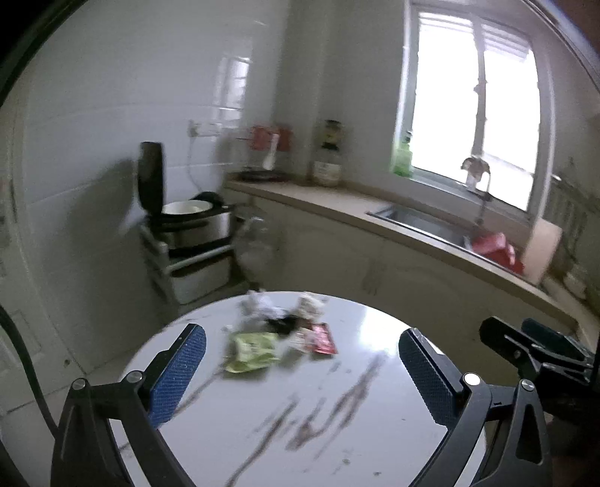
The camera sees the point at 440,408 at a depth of 61mm.
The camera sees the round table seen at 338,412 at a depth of 234mm.
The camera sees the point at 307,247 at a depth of 1024mm.
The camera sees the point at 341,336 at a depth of 354mm.
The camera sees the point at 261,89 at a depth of 1138mm.
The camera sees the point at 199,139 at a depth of 1002mm.
